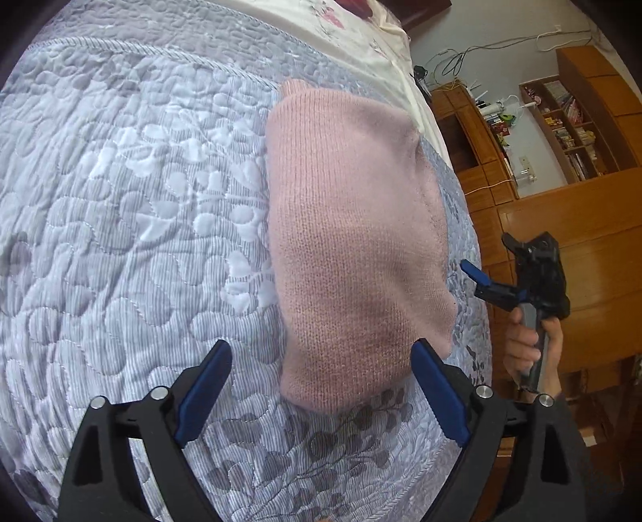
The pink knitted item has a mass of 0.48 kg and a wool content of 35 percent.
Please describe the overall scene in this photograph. A folded pink knitted item lies on a pale grey-blue floral quilt, with two dark gripper jaws with blue pads in the foreground. To the right, a hand holds another dark device with blue tips. Wooden furniture, shelves and loose cables are visible against a pale wall in the background.
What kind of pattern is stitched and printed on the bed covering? The bed covering bears a floral pattern of leaves and petals.
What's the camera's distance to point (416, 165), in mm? 241
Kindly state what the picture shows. The picture shows a pink knitted item resting on a quilted bed, with gripper jaws before it and a hand holding a similar device nearby.
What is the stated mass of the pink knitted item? The stated mass of the pink knitted item is 0.48 kg.
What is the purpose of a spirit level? A spirit level is used to check whether a surface is perfectly horizontal or vertical.
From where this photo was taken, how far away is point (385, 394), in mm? 207
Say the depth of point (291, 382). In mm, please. 136
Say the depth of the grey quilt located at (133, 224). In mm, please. 113
